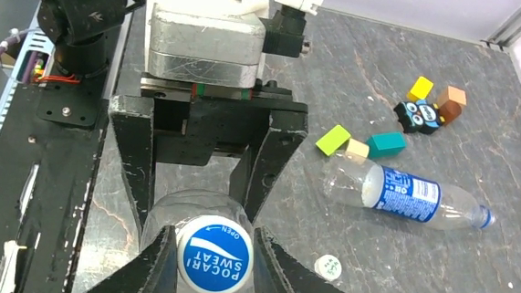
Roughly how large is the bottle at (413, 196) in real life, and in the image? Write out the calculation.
Actual span ≈ 22.2 cm
Endpoints: (327, 173), (495, 219)
Span in pixels = √((495 - 327)² + (219 - 173)²) = 174 px
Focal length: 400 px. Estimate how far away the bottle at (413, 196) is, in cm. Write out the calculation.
Depth = focal length · actual span / span in pixels = 400 · 22.2 / 174 = 51.0 cm
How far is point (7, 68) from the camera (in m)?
0.503
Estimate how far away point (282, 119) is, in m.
0.201
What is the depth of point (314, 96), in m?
0.595
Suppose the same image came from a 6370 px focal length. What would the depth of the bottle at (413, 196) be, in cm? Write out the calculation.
Depth = focal length · actual span / span in pixels = 6370 · 22.2 / 174 = 812.7 cm
